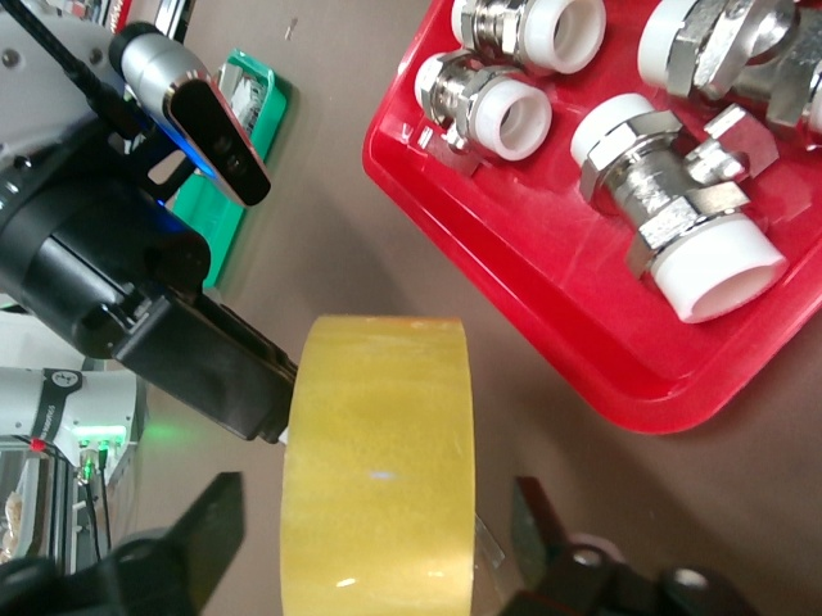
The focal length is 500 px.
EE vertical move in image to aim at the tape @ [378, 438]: Up
